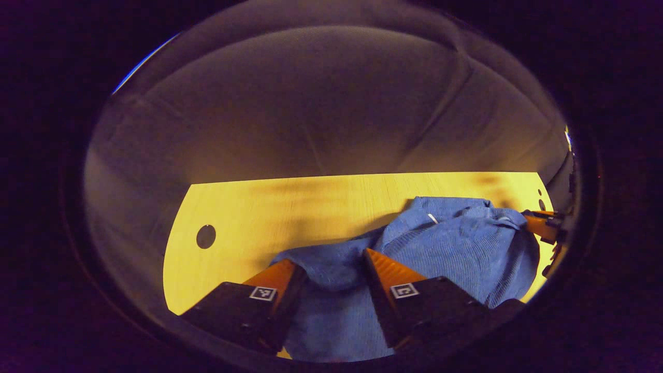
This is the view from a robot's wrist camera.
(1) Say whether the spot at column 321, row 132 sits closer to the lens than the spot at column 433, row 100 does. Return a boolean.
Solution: False
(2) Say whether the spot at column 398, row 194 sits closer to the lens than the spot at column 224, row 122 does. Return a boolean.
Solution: False
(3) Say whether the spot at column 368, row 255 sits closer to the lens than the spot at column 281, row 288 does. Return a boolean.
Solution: False
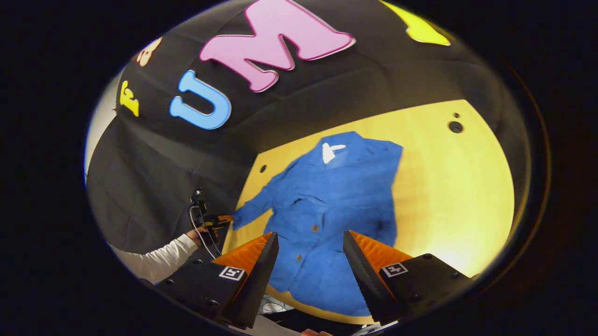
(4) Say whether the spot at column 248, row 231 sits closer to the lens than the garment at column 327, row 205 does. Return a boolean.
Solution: False
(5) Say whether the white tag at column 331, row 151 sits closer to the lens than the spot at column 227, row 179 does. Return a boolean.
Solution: True
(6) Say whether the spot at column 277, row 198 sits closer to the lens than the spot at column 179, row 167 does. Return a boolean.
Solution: True
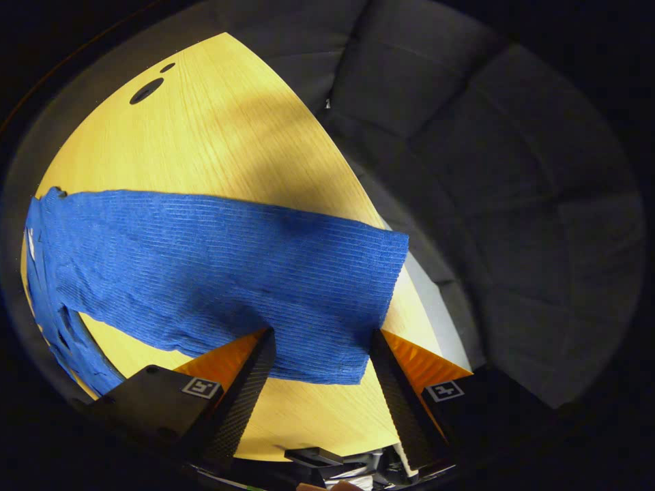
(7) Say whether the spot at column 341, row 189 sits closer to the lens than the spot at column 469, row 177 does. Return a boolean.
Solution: True
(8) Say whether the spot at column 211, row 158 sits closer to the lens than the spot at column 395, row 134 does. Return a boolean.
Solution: True
